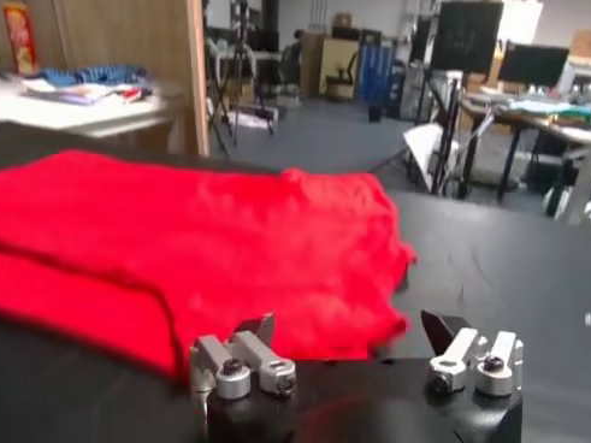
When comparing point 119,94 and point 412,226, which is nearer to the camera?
point 412,226

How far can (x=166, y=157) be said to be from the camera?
2.156 feet

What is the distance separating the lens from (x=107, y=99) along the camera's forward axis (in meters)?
1.03

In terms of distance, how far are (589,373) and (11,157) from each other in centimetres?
72.7

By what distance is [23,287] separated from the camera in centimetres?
30.7

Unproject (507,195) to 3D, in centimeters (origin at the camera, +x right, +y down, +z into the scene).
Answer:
(172.8, -21.2, 308.3)

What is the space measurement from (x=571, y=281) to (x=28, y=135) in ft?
2.70

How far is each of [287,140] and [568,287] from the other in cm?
396.7

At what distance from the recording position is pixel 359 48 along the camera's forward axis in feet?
22.37

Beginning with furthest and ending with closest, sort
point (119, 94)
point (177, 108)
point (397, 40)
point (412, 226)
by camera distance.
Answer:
point (397, 40) → point (177, 108) → point (119, 94) → point (412, 226)

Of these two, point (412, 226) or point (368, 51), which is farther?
point (368, 51)

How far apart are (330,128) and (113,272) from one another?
4836 millimetres

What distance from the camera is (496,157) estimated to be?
385.9 centimetres

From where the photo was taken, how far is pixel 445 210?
1.714 feet

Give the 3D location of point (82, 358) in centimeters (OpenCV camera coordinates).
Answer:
(-13.4, 8.6, 26.0)

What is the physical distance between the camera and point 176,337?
25.7 cm

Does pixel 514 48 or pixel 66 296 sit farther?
pixel 514 48

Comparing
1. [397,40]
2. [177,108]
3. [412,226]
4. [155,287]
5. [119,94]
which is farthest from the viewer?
[397,40]

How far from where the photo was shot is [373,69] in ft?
22.57

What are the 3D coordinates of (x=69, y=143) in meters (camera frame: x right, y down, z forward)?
(-0.366, -0.126, 0.677)

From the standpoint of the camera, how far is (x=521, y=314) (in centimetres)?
31.7

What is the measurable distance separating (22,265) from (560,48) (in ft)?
13.01

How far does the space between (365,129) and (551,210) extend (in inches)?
129.58
